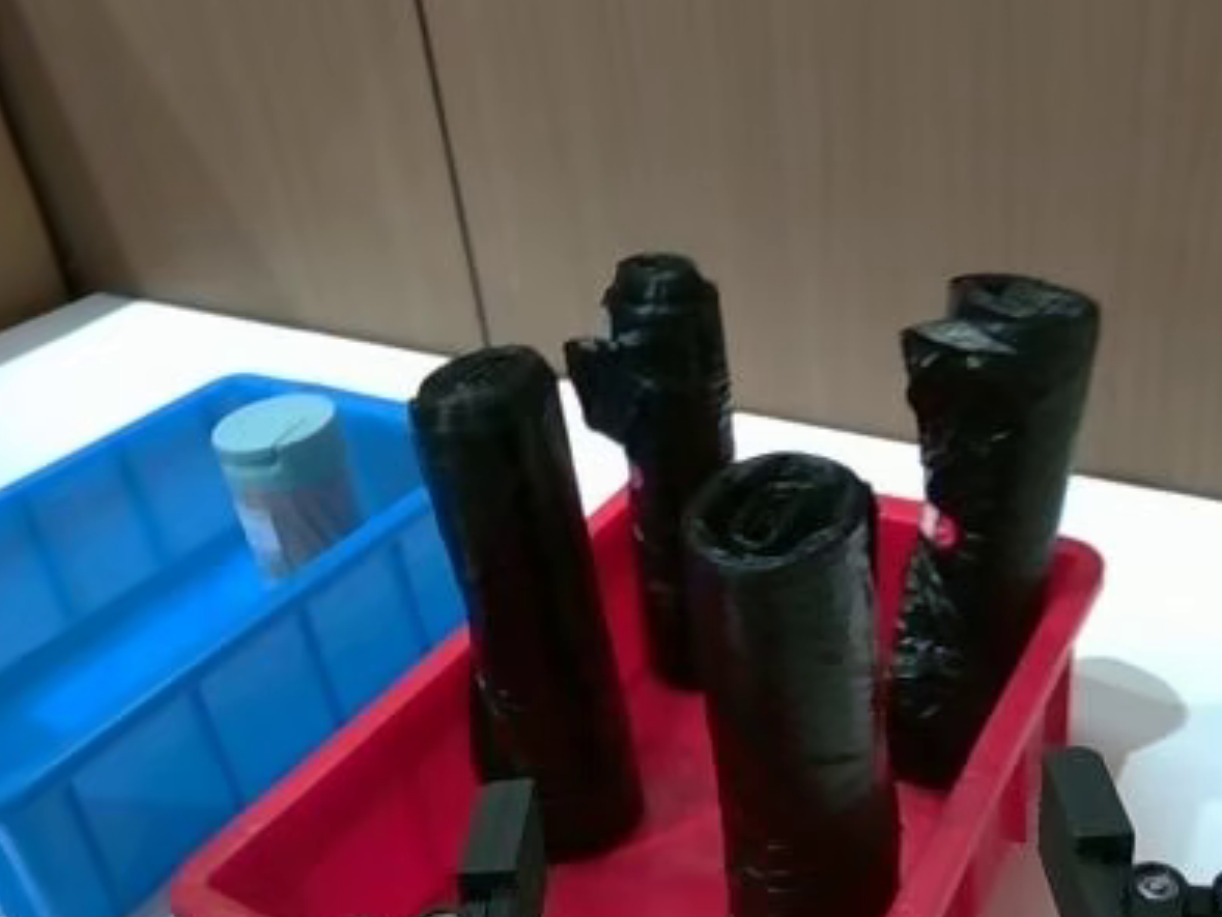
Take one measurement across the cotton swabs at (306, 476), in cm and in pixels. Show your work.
Real size ~ 4.6 cm
Endpoints: (234, 501), (346, 463)
Size in pixels = sqrt((346 - 234)**2 + (501 - 463)**2) = 118 px
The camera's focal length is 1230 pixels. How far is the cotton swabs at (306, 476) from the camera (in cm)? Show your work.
Depth = focal length * real size / size in pixels = 1230 * 4.6 / 118 = 47.9 cm
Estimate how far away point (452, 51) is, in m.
0.655
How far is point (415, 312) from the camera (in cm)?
76.1
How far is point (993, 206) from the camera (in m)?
0.549
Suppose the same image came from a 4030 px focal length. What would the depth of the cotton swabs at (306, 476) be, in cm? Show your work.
Depth = focal length * real size / size in pixels = 4030 * 4.6 / 118 = 157.1 cm
